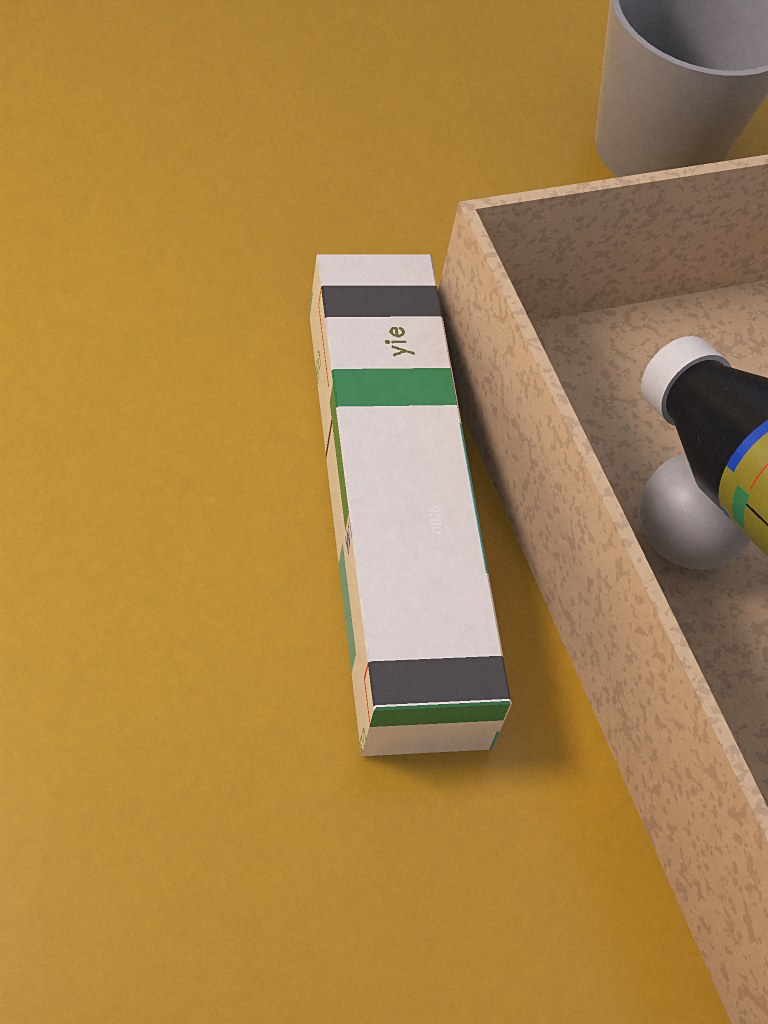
lens-to-surface at column 500, row 523 distance	57.6 cm
less depth (the surface at column 592, row 229 vs the surface at column 730, row 910)	The surface at column 730, row 910
the box located at column 404, row 511 depth from viewpoint	53.0 cm
the surface at column 716, row 74 depth value	61.6 cm
the ball located at column 687, row 520 distance from viewpoint	54.1 cm
the surface at column 318, row 371 distance from viewpoint	59.7 cm
